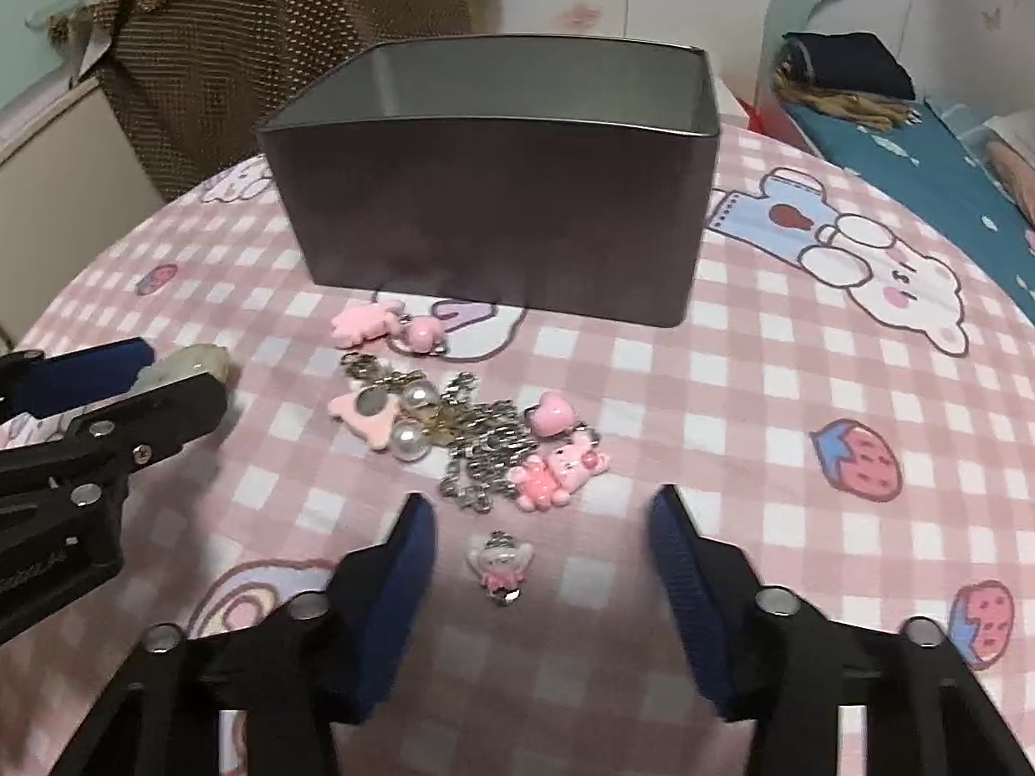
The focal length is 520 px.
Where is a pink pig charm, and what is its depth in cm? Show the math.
Pixel: (544, 483)
Endpoints: (518, 496), (601, 452)
Apparent size = √((601 - 518)² + (496 - 452)²) = 94 px
Physical size ≈ 2.4 cm
Depth = focal length · physical size / apparent size = 520 · 2.4 / 94 = 13.3 cm
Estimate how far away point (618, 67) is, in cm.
17.9
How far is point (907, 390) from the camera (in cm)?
14.6
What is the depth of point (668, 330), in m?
0.166
